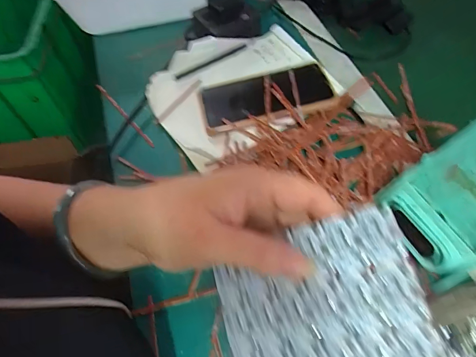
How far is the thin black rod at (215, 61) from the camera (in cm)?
47.8
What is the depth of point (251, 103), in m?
0.43
